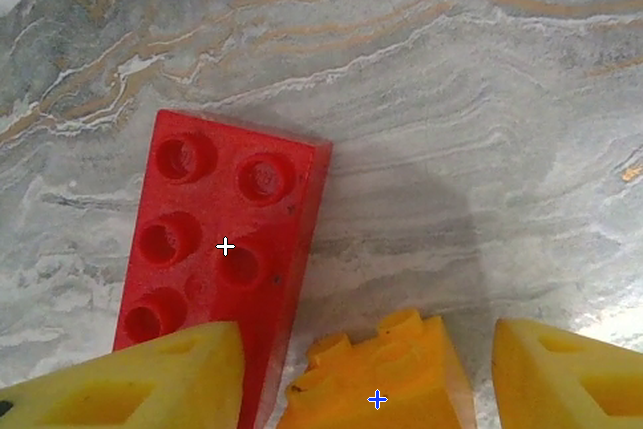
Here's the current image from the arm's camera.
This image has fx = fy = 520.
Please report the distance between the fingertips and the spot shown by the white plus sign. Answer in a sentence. The gap from the gripper tips to the spot shown by the white plus sign is around 3.2 centimeters.
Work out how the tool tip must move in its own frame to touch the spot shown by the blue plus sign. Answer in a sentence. In the tool frame, the spot shown by the blue plus sign is offset from the fingertips by 0.2 centimeters right, 0.1 centimeters down and 1.0 centimeters back.
